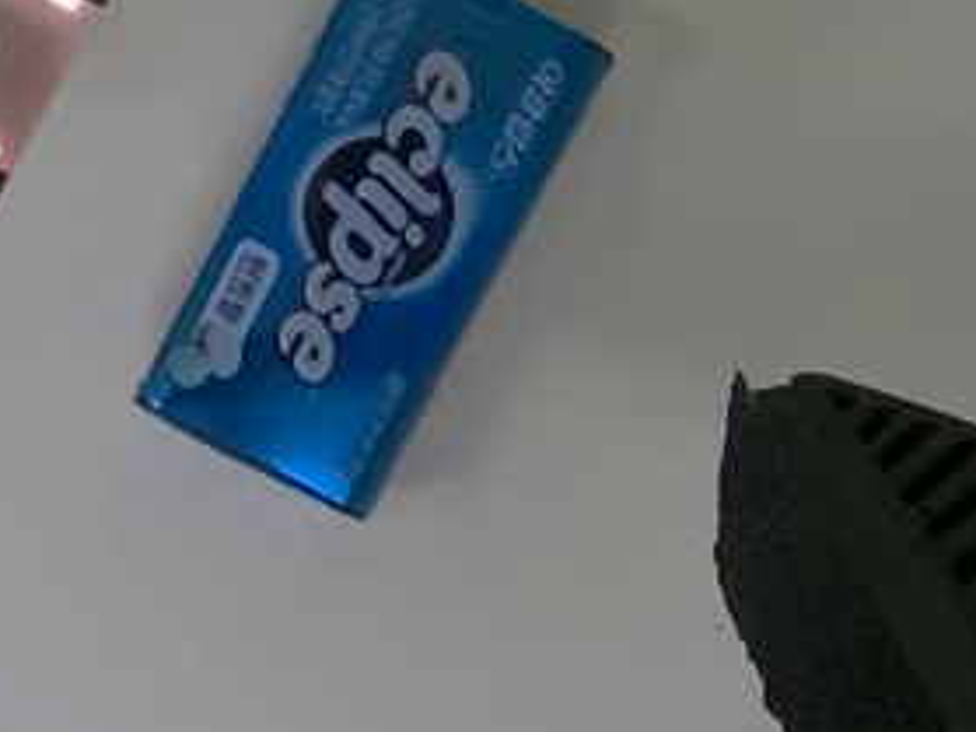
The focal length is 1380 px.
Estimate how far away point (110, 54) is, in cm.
21.6
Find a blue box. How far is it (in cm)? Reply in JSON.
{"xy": [432, 113], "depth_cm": 19.4}
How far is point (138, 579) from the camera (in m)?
0.226
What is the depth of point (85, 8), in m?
0.215
